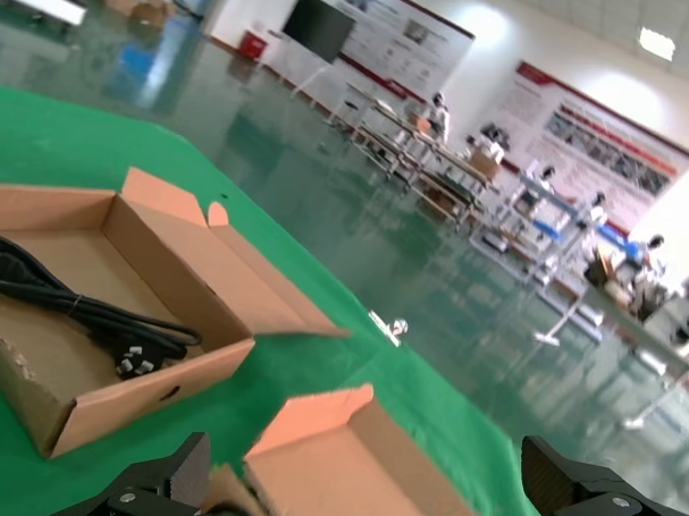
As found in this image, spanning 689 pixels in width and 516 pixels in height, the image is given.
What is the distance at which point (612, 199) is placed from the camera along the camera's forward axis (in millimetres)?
4562

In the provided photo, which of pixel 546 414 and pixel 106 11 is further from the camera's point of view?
pixel 106 11

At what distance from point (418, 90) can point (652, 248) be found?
10.559ft

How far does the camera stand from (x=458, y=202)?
5211 mm

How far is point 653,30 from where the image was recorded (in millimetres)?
4156

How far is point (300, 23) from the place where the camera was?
20.334ft

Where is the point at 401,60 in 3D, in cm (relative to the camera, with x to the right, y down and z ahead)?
(73.4, -255.6, 575.5)

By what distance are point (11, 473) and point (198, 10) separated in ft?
23.80

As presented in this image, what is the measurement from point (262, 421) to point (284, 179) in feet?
10.99

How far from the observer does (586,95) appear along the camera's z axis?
187.81 inches

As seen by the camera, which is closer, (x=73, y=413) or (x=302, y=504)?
(x=73, y=413)

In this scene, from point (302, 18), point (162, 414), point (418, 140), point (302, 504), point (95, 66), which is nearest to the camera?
point (302, 504)

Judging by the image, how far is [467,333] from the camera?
2.90 meters

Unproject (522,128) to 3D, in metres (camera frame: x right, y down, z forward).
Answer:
(2.033, -1.477, 5.037)

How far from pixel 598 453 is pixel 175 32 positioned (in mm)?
6417

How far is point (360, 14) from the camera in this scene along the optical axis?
6.03 m

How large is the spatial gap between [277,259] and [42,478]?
18.01 inches

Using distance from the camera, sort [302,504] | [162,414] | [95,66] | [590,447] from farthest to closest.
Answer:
1. [95,66]
2. [590,447]
3. [162,414]
4. [302,504]

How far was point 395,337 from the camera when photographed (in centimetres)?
70.0

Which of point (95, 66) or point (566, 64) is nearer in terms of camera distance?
point (95, 66)

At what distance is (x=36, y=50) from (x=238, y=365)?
3.74 m

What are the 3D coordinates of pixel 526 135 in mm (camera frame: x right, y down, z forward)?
(2064, -1394, 5018)

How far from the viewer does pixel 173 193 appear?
24.01 inches
